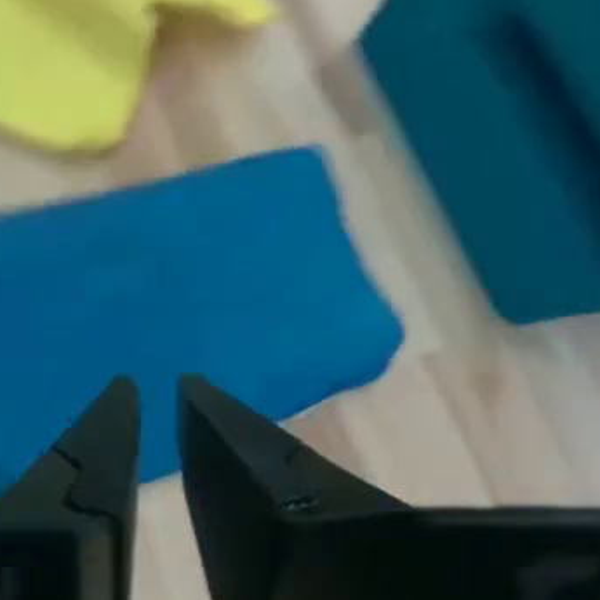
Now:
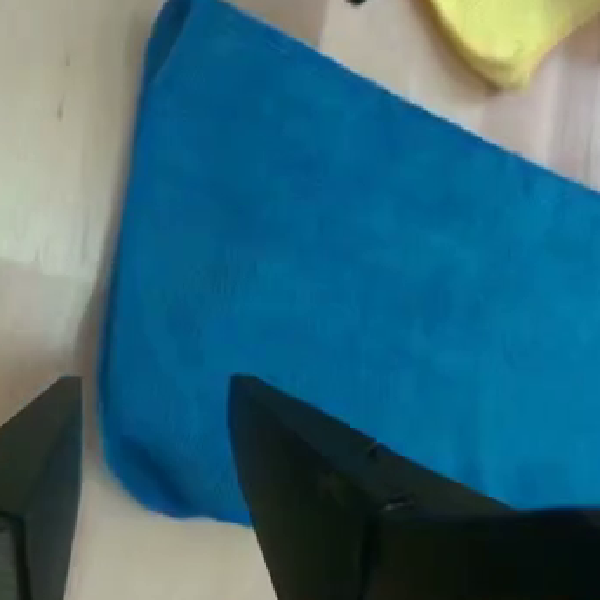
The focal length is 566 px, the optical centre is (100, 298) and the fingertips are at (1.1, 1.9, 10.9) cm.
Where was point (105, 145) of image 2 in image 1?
out of view
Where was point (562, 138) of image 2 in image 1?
[185, 146]
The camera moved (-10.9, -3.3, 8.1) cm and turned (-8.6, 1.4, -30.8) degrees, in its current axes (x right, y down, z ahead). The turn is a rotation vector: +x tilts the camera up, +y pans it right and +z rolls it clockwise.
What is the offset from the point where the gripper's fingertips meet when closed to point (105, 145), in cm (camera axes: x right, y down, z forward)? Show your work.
In image 1: out of view, so can't triangulate
Depth ≈ 15.2 cm
Right of the camera = (x - centre x) · depth / focal length = (105 - 100) · 15.2 / 566 = 0.1 cm
Down from the camera = (y - centre y) · depth / focal length = (145 - 298) · 15.2 / 566 = -4.1 cm
From the fingertips = (right, down, depth) - fingertips = (0.1, -4.1, 15.2) - (1.1, 1.9, 10.9) = (-1.0, -6.0, 4.3) cm
Would the fingertips close on that exact spot? no
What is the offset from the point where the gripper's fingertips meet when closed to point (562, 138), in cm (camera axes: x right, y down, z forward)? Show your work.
In image 1: (185, 146)
Lens distortion: small
With the camera's turn undone = (185, 146) rotated by (8.6, -1.4, 30.8) degrees = (266, 121)
Disparity in x = 266 - 562 = -296 px
Pixels from centre = 266 - 100 = 166 px
Depth = (focal length · move right - pixels from centre · move ahead) / disparity = (566 · (-10.9) - 166 · 8.1) / (-296) = (-6169.4 - 1344.6) / (-296) = -7514 / (-296) = 25.4 cm
Right of the camera ≈ 21.1 cm
Down from the camera ≈ -7.3 cm
From the fingertips = (right, down, depth) - fingertips = (21.1, -7.3, 25.4) - (1.1, 1.9, 10.9) = (20.0, -9.2, 14.5) cm
Would the fingertips close on that exact spot? no
